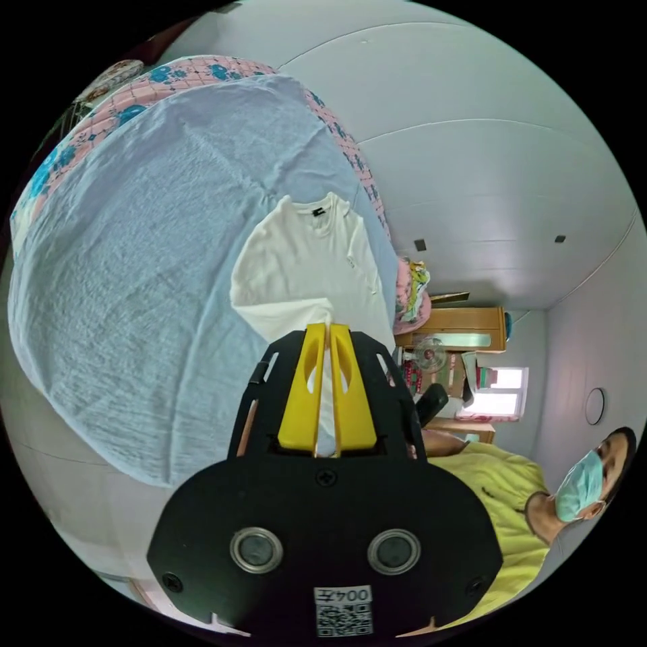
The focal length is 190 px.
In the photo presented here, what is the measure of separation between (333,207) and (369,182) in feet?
2.124

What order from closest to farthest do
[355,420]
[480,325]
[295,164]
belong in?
1. [355,420]
2. [295,164]
3. [480,325]

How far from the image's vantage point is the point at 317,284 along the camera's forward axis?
511 mm

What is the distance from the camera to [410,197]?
1.174m

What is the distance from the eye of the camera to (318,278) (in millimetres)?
514

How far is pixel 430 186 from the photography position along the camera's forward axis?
1.015 meters

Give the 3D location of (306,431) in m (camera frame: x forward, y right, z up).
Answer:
(0.064, -0.006, -0.038)

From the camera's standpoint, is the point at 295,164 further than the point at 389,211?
No

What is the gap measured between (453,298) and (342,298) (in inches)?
128.19

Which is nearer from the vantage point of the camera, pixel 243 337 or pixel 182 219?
pixel 182 219

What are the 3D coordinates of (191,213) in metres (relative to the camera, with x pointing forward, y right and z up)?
(0.231, -0.217, 0.187)

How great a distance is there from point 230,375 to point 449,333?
3.752 metres

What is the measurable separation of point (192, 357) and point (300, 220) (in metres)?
0.400

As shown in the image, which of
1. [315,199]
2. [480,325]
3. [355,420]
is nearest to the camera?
[355,420]

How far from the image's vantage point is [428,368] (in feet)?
8.962

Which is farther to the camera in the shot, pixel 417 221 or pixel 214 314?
pixel 417 221

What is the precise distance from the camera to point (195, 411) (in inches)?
9.70

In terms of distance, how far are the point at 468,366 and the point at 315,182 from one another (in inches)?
137.92

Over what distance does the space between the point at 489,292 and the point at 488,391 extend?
6.449 feet

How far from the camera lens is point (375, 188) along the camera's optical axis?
1.022m

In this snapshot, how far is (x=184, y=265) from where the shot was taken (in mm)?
235

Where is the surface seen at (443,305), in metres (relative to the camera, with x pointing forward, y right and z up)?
(3.291, 2.336, 0.455)

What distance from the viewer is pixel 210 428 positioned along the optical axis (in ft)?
0.869
